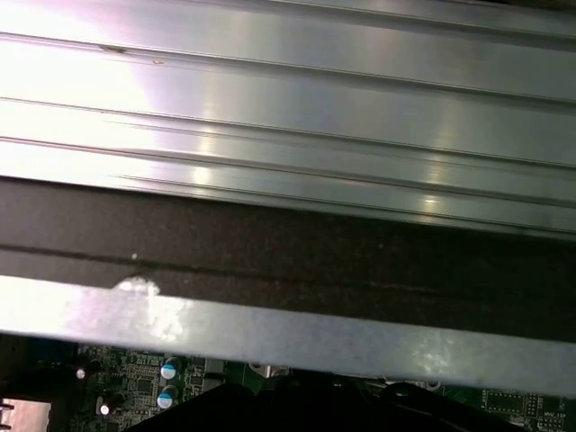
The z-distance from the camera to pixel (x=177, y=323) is 0.042 m.
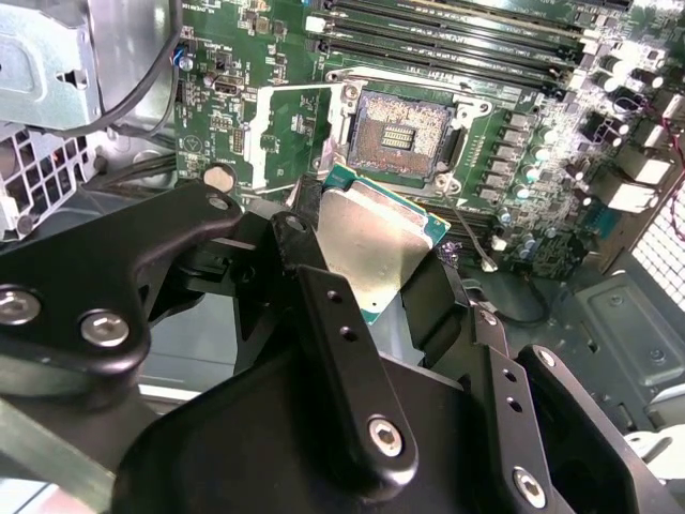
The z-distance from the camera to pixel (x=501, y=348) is 0.107 m.
